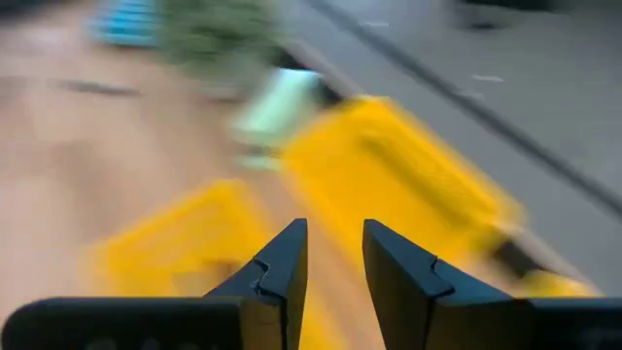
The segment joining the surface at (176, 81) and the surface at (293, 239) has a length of 15.0 in.
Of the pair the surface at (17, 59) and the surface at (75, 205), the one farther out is the surface at (17, 59).
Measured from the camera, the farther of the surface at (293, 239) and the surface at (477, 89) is the surface at (477, 89).
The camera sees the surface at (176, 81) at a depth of 15.8 in.
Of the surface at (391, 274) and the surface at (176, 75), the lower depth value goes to the surface at (391, 274).
